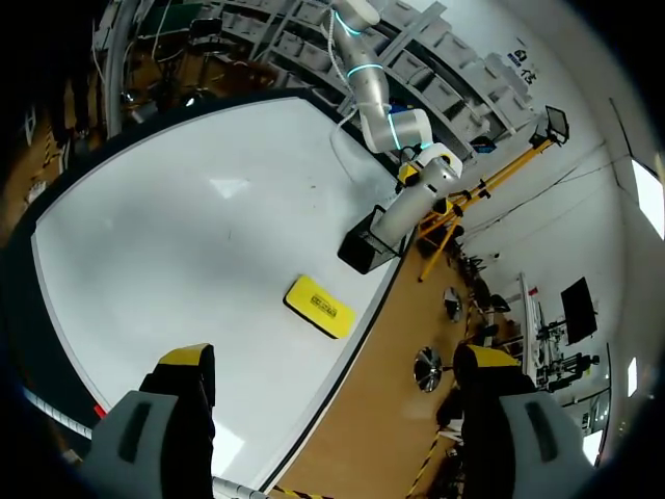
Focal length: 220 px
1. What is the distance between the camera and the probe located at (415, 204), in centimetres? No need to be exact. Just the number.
29
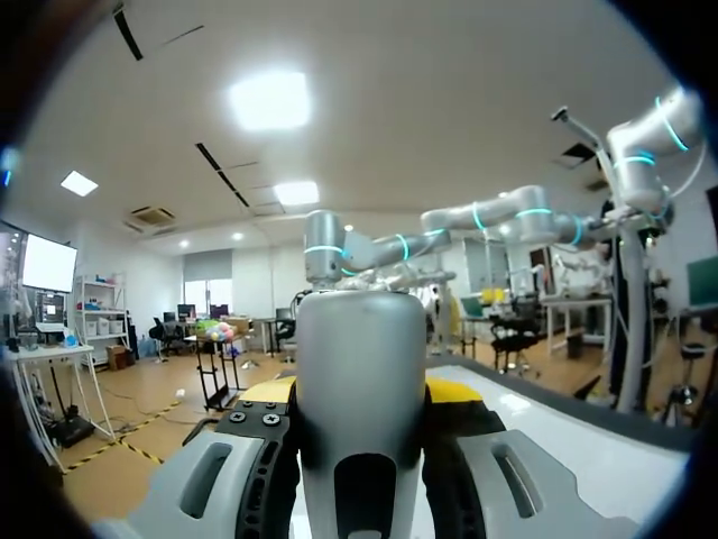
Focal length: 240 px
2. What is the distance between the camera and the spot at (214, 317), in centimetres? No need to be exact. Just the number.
446
